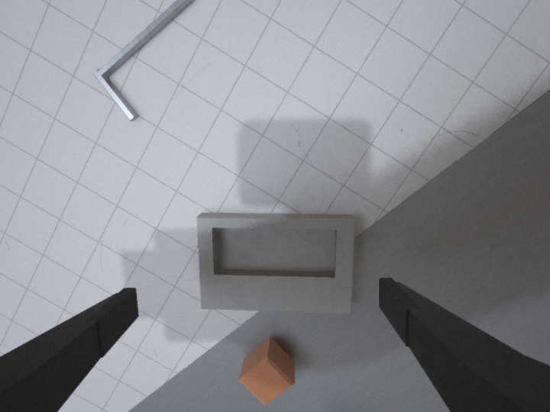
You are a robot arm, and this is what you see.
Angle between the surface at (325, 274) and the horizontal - 85°
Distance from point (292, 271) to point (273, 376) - 2.1 in
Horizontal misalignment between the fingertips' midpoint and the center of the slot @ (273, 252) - 0.4 in
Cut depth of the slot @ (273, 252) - 0.3 in
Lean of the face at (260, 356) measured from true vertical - 0°
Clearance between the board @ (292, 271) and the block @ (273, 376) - 0.8 in
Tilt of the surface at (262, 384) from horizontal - 0°
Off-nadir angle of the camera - 12°
